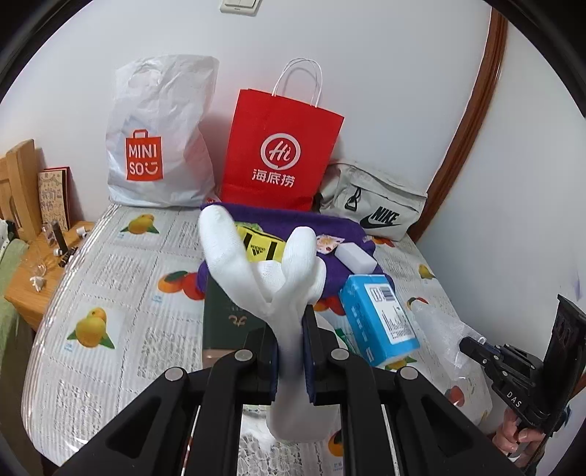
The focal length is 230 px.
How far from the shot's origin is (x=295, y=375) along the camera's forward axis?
10.2 centimetres

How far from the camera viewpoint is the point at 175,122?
0.30m

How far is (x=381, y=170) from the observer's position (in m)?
0.65

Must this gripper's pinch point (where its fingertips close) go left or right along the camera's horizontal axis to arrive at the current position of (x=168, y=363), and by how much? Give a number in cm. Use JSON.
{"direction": "left", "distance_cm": 15.2}

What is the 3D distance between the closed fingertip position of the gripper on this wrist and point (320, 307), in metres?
0.26

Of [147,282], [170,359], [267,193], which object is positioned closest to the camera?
[170,359]

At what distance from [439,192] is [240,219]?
28.36 inches

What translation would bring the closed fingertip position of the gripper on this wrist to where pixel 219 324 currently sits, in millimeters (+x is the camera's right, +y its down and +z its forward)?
(-78, 44, 106)

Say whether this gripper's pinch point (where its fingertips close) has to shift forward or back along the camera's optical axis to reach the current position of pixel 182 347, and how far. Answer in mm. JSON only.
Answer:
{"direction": "forward", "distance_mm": 124}

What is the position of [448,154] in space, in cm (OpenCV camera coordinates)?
(58.3, -36.8, 61.4)

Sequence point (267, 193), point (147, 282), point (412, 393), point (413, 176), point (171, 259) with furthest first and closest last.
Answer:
point (413, 176)
point (267, 193)
point (171, 259)
point (147, 282)
point (412, 393)

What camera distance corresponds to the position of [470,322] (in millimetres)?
533

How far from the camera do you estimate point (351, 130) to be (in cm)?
54.9

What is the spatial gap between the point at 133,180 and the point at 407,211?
0.70 metres

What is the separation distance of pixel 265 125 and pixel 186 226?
0.26 meters

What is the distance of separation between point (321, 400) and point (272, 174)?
480 mm

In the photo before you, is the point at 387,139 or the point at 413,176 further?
the point at 413,176

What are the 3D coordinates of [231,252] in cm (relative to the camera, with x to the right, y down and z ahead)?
(-2.6, -0.1, 9.8)

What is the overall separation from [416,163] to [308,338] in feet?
2.57

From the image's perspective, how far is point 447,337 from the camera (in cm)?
19.0

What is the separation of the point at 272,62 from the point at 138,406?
2.030ft

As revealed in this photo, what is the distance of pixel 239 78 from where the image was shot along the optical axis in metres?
0.41

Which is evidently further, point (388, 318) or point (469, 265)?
point (469, 265)

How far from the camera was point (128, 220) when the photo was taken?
37.8cm

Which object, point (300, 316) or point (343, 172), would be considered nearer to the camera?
point (300, 316)

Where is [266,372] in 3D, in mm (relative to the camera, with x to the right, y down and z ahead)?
(-8, 43, 73)

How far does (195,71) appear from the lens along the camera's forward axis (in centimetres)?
26.0
